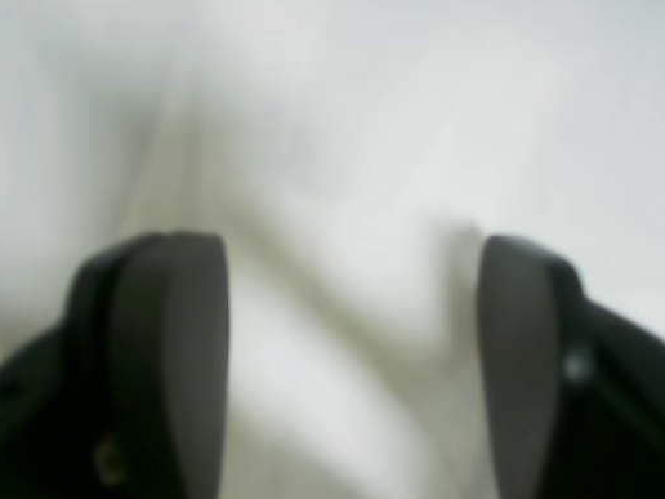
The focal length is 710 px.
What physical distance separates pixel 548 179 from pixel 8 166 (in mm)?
106

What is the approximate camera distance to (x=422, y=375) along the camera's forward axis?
122mm

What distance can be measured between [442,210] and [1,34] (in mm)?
97

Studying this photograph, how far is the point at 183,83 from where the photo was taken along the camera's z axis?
13.7cm

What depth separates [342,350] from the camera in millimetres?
126

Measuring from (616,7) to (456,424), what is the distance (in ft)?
0.238

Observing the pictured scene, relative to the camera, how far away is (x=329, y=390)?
12.6cm

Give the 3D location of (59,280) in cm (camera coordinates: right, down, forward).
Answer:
(-5.5, 0.7, 14.4)

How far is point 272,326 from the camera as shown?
13.0 centimetres

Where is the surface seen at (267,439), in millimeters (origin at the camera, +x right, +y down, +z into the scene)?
(-12, 36, 129)

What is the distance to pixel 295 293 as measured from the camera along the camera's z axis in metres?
0.129

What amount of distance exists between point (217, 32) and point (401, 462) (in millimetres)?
85

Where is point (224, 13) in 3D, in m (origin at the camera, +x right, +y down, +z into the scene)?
(-0.020, -0.043, 0.135)

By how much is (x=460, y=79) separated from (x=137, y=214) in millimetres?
65

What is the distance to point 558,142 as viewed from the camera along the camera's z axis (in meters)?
0.117

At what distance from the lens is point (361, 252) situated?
125 millimetres

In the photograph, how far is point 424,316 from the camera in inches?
4.80
